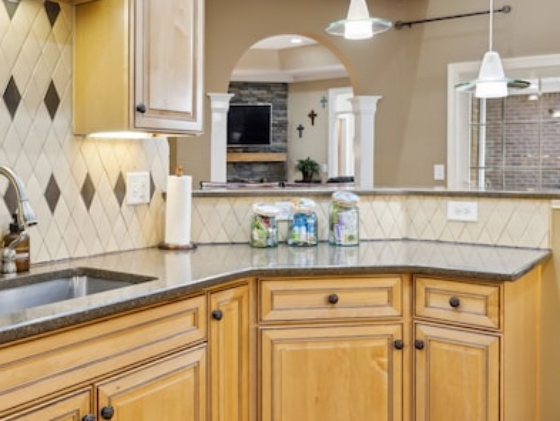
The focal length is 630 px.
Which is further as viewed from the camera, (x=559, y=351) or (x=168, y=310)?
(x=559, y=351)

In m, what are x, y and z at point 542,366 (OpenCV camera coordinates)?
(1.06, 0.63, 2.67)

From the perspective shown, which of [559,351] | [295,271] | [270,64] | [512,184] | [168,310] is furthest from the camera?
[270,64]

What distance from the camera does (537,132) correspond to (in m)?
5.14

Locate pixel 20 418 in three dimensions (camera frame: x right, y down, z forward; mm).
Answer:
(-579, 464, 1388)

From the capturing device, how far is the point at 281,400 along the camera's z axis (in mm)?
2217

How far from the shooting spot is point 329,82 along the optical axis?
10450 millimetres

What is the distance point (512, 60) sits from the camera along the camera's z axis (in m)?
5.16

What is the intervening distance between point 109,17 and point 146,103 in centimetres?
32

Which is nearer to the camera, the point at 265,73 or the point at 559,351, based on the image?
the point at 559,351

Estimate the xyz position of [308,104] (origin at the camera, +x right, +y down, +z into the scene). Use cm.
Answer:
(48, -181, 1072)

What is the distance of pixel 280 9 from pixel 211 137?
52.7 inches

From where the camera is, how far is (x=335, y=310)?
2.22 m

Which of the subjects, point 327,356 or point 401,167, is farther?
point 401,167

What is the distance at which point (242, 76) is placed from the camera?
34.1 feet

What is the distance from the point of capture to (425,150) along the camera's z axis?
18.8ft

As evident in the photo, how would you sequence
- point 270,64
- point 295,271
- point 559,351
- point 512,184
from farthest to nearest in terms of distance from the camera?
point 270,64 > point 512,184 > point 559,351 > point 295,271

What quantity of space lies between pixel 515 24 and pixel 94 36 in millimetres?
4037

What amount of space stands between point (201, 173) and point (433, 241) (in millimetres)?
3153

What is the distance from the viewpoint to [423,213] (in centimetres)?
289

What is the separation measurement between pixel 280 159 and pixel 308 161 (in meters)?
0.63

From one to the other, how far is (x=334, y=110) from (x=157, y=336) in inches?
354

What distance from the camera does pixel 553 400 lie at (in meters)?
2.68
